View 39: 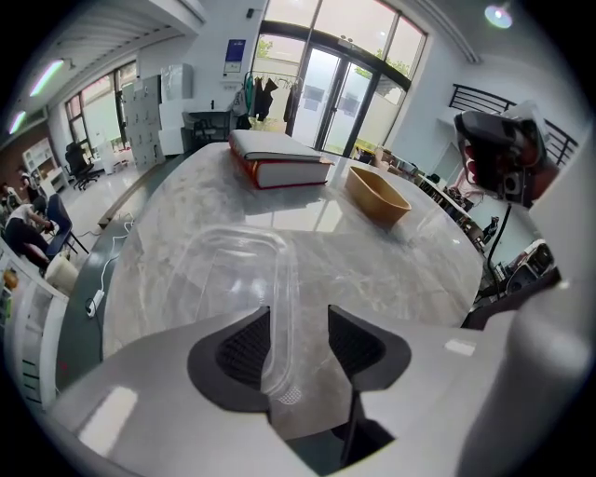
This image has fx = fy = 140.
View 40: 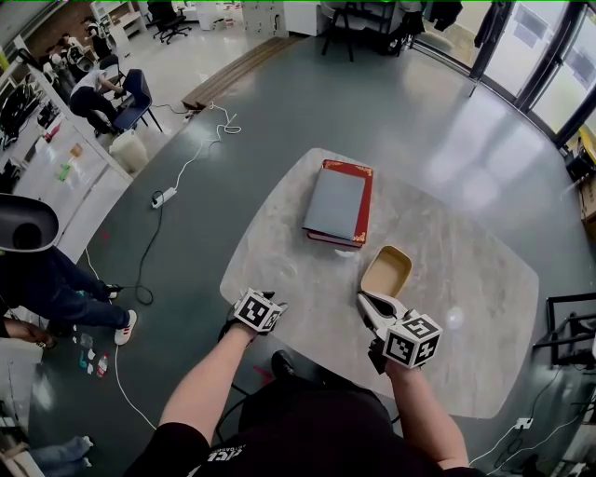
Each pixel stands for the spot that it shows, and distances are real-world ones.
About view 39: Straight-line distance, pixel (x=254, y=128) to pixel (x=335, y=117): 185.1 centimeters.
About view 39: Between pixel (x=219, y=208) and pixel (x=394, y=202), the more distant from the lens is pixel (x=394, y=202).
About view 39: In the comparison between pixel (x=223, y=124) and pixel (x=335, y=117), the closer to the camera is pixel (x=223, y=124).
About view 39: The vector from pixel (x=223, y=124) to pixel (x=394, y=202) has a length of 312.6 centimeters.
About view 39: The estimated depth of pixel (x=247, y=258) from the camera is 15.3 centimeters.
